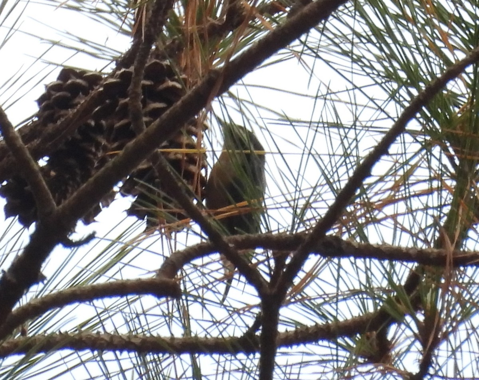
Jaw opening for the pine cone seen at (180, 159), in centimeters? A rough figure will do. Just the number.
7

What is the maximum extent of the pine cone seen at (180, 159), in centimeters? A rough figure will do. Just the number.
12

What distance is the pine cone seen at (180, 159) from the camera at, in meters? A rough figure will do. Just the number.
0.74

